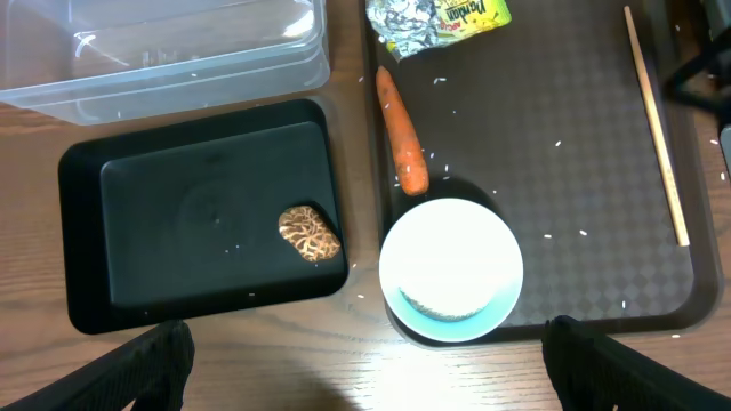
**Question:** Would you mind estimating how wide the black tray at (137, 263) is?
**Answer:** 27.0 centimetres

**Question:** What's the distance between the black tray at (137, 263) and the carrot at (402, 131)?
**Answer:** 30.4 centimetres

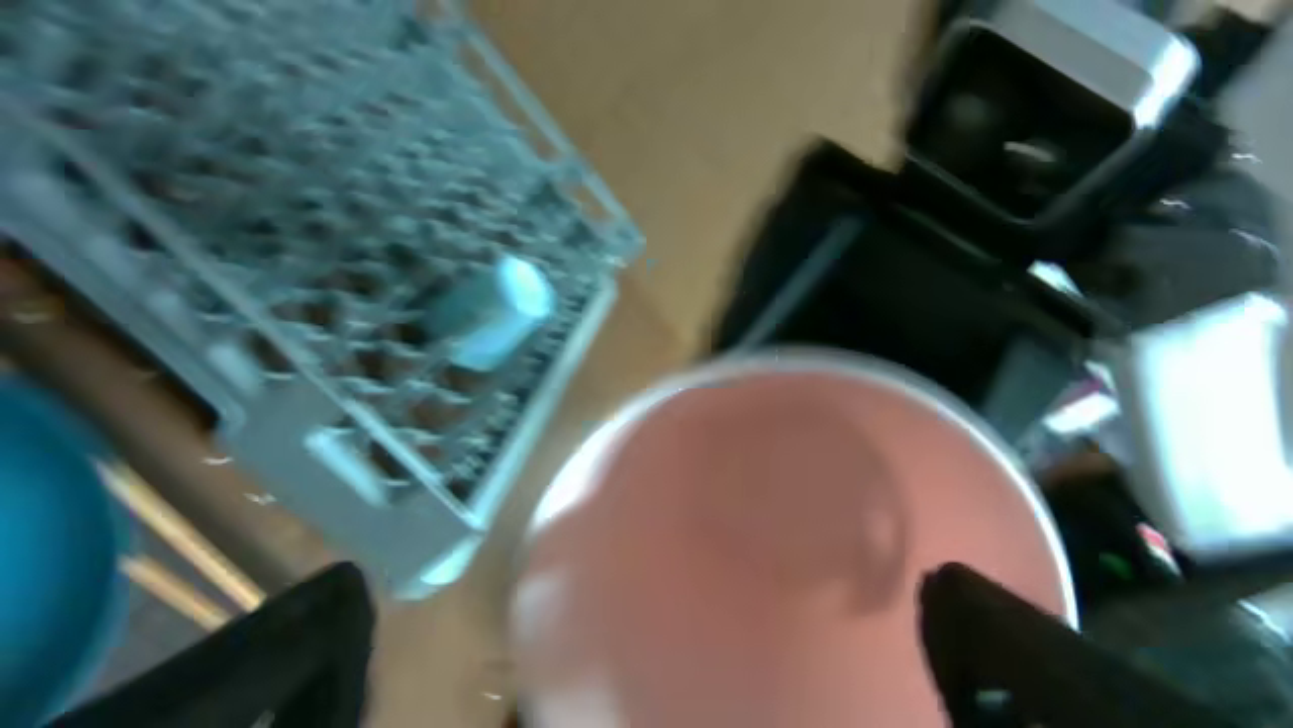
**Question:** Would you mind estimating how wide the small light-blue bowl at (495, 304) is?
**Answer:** 6.8 centimetres

